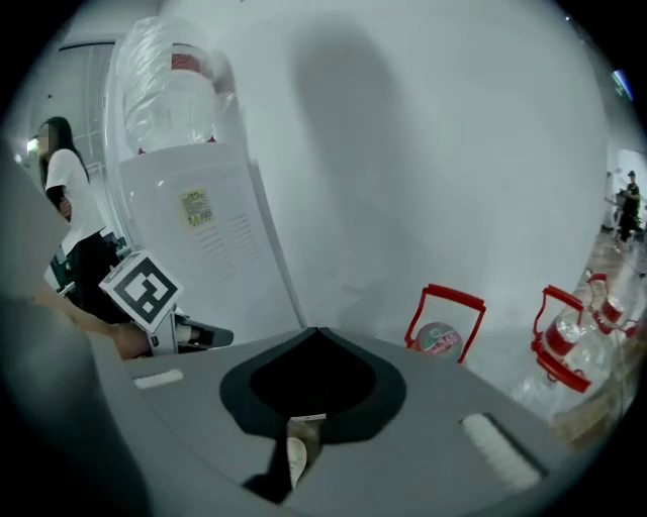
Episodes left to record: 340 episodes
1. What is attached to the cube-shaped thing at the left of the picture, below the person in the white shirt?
A black and white square marker
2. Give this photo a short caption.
Gripper camera view beside a water dispenser
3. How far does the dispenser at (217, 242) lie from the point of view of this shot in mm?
Around 276 mm
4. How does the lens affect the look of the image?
Fisheye distortion with dark corners
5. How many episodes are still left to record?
There are 340 episodes left to record.
